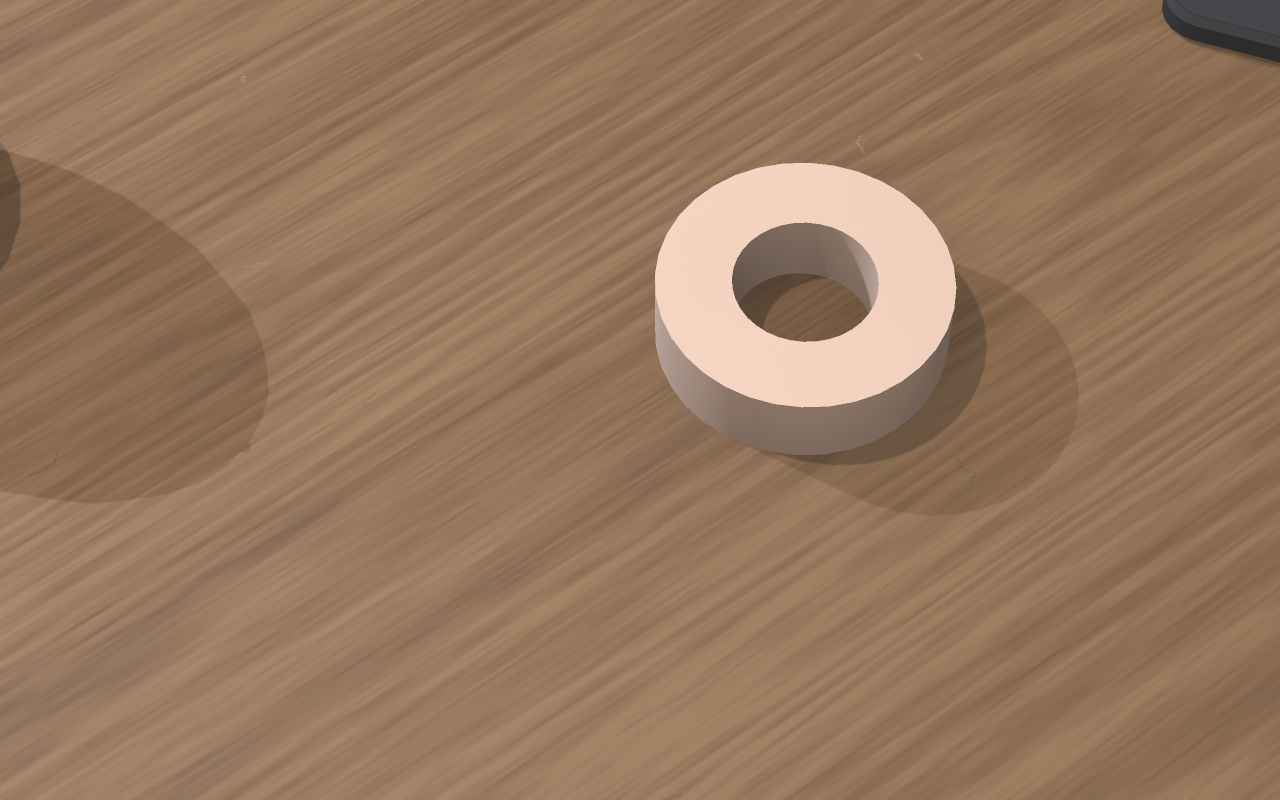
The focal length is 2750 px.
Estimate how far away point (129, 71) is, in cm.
65.7
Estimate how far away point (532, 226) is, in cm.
63.1
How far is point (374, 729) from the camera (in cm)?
56.0
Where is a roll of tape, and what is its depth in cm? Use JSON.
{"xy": [787, 375], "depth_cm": 58.5}
